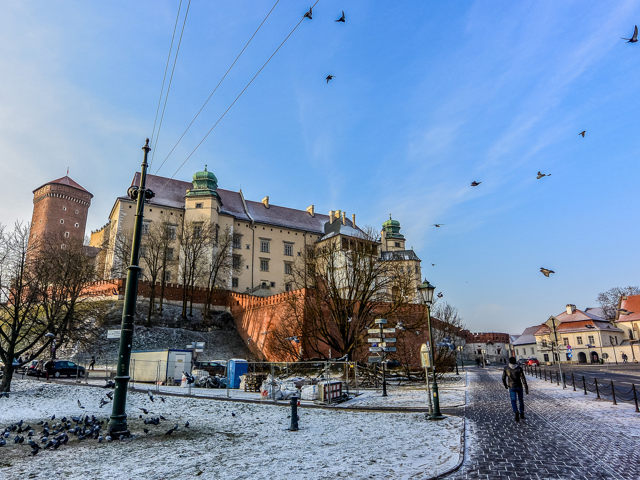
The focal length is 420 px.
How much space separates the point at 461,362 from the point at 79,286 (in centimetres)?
4479

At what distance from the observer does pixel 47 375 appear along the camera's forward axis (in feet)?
81.7

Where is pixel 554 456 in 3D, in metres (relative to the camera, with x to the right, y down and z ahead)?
(3.81, 3.51, 6.84)

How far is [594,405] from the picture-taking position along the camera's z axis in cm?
1360

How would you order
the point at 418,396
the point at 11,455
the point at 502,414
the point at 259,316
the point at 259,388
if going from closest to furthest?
the point at 11,455, the point at 502,414, the point at 418,396, the point at 259,388, the point at 259,316

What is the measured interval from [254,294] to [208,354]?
17.2 m

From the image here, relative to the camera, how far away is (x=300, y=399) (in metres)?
16.9

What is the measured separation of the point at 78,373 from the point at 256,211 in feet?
127

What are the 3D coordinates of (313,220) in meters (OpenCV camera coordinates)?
(-1.13, -3.18, 68.75)

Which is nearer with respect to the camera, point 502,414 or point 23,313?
point 502,414

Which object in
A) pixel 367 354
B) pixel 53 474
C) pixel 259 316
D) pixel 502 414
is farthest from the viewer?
pixel 259 316

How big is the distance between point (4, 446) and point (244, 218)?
170 ft

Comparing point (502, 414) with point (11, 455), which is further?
point (502, 414)

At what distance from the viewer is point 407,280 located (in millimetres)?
28510

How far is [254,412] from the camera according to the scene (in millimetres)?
13217

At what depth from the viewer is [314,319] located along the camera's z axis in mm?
27954

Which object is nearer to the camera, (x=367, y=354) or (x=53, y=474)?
(x=53, y=474)

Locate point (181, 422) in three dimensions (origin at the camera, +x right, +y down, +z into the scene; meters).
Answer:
(-3.69, 4.86, 11.27)

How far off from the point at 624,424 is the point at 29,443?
13.0m

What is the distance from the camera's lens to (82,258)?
3192 cm

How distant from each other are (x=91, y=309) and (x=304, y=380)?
16.8 metres

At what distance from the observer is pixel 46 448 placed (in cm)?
792

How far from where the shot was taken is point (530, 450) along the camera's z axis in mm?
7268
